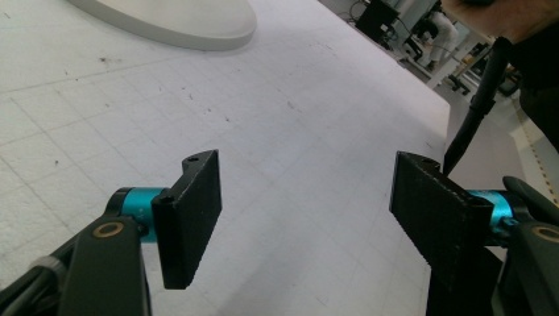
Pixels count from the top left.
Operator: Find the distance between point (282, 90) and the camera.
Robot: Approximately 273 mm
Operator: camera-to-point (430, 50) minus camera-to-point (442, 145)?
Robot: Approximately 2316 mm
Operator: Any idea how far point (442, 145) is from point (430, 50)?
Robot: Approximately 2800 mm
